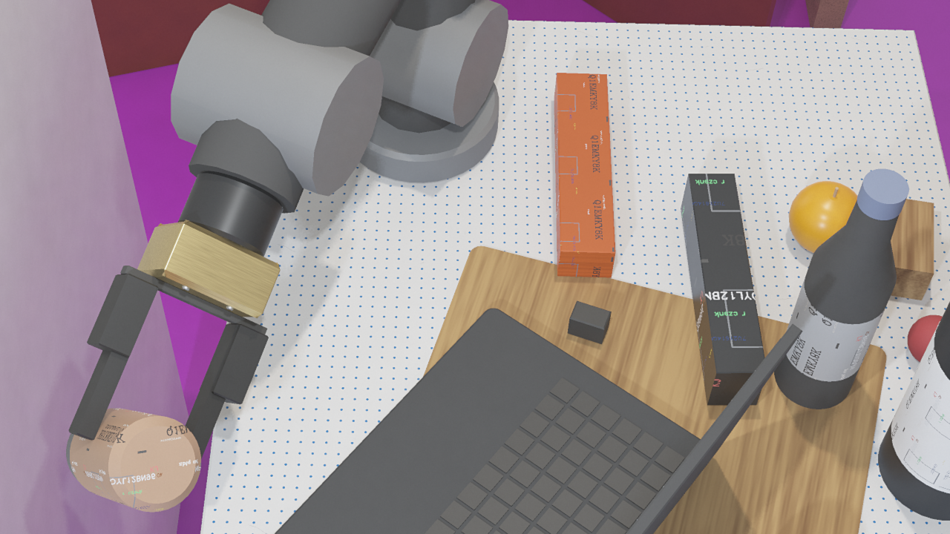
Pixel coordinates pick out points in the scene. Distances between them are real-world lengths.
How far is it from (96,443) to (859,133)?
28.13 inches

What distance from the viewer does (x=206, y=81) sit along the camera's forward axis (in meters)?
1.042

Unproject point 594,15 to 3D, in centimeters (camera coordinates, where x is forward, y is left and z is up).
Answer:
(250.3, -19.6, 41.1)

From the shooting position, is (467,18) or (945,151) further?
(945,151)

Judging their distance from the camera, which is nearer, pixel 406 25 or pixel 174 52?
pixel 406 25

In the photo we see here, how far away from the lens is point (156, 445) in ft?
3.193

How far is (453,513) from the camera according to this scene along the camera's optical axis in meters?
1.090

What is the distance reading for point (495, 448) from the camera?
3.688 ft

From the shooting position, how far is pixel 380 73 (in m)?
1.087

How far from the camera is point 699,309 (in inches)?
47.03

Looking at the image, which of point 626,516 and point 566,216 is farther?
point 566,216

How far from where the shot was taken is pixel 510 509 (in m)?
1.095

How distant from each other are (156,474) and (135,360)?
27.36 inches

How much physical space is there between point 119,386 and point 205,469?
43.8 centimetres

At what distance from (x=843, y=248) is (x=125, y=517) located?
0.888m

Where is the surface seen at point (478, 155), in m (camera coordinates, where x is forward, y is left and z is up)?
(1.292, -0.003, 0.094)

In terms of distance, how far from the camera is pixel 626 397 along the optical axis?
1154mm
